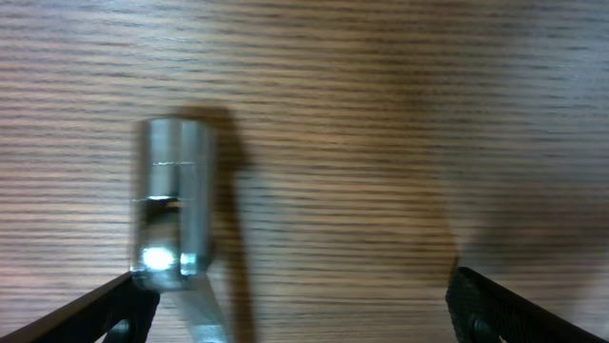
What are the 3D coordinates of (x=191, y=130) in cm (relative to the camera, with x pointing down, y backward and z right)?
(-0.9, -6.6, -2.4)

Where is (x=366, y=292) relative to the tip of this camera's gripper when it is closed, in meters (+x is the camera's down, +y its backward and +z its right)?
(0.006, -0.007, 0.021)

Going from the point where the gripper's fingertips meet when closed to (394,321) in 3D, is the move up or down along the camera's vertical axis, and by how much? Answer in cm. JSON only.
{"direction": "down", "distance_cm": 1.9}

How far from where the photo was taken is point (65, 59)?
0.069 metres

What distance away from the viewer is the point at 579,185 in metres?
0.085

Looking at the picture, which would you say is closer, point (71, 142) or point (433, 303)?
point (71, 142)

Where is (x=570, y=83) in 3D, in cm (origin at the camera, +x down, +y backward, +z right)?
(-2.1, -7.3, 6.3)

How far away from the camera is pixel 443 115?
7.6cm

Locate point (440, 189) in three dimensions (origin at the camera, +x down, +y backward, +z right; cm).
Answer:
(0.5, -8.5, 3.7)

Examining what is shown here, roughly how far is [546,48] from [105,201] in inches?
4.63

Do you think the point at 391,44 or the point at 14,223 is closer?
the point at 391,44

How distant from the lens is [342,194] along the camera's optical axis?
8.6 centimetres

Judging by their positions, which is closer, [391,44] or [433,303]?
[391,44]

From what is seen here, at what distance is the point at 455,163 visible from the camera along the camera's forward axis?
3.22 inches

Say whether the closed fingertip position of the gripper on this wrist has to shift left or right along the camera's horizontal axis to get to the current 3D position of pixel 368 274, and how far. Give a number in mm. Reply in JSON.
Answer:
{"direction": "right", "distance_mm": 21}

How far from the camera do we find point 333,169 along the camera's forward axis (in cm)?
8.2

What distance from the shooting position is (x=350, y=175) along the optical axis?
0.083 m

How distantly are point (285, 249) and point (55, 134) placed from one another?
68 millimetres

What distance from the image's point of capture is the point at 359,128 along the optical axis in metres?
0.077

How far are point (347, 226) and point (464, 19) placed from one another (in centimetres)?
5.9

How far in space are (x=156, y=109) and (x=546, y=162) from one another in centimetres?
10.2

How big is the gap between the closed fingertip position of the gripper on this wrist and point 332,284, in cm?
1.1

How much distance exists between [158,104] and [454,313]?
0.101 m

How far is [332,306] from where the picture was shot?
0.345 ft
